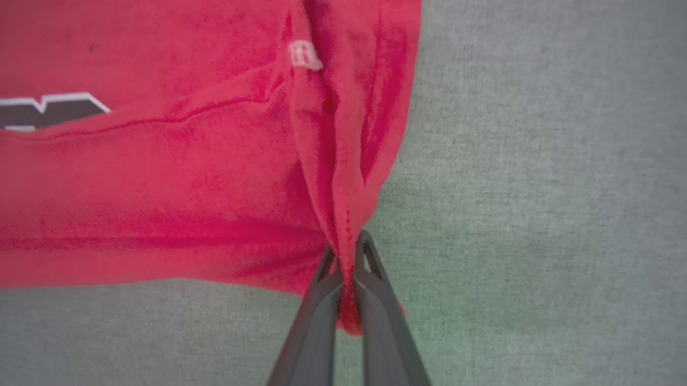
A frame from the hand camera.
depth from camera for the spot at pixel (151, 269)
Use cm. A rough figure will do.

12 centimetres

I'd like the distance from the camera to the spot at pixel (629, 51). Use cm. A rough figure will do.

11 centimetres

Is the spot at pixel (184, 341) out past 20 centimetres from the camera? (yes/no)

no

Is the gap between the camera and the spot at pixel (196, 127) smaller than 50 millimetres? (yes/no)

no

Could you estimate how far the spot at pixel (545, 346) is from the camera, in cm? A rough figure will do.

11 centimetres

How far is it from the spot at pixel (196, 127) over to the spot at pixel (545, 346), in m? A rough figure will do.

0.18 metres

